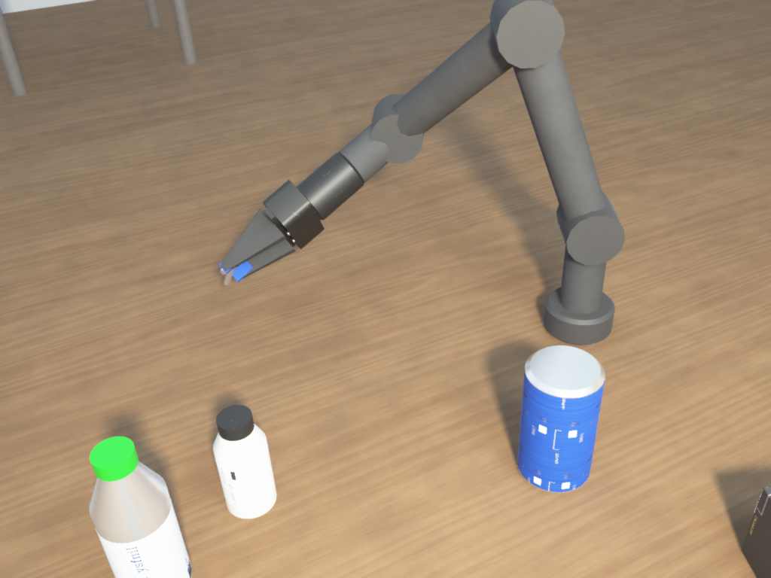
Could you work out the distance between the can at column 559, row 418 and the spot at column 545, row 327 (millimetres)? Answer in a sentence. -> From the can at column 559, row 418 to the spot at column 545, row 327 it is 257 mm.
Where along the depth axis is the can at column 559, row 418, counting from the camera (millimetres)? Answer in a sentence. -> The can at column 559, row 418 is at a depth of 618 mm.
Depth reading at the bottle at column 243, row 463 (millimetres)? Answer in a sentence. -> From the viewpoint of this photo, the bottle at column 243, row 463 is 627 mm away.
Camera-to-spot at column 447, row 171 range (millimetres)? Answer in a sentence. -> From the lens, the spot at column 447, row 171 is about 1226 mm away.
